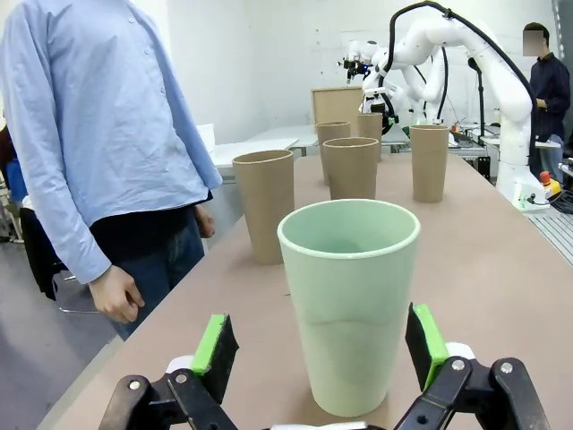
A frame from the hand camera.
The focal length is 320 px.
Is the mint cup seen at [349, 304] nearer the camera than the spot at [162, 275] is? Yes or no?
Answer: Yes.
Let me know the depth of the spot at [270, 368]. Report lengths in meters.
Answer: 0.294
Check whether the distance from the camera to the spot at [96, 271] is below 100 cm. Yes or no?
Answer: Yes.
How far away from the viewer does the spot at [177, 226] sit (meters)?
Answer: 0.675
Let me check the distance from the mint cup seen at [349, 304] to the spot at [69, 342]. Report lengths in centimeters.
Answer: 208.2
